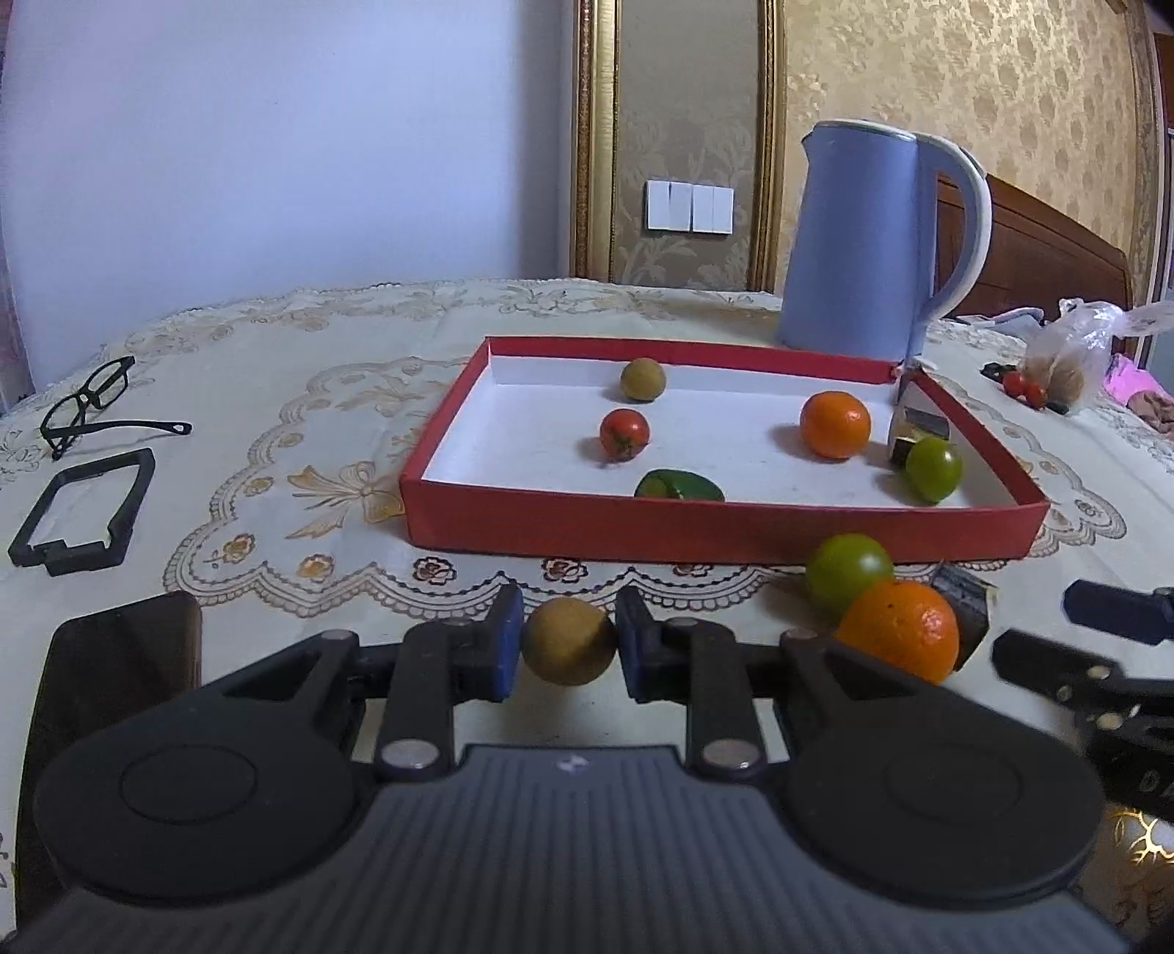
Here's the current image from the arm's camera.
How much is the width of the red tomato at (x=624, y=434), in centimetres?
2.6 cm

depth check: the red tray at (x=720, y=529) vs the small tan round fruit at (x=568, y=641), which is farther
the red tray

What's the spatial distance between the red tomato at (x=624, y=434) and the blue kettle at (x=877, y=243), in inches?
12.5 in

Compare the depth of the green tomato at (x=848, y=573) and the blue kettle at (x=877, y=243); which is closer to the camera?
the green tomato

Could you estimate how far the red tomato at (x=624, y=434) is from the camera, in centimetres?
27.7 cm

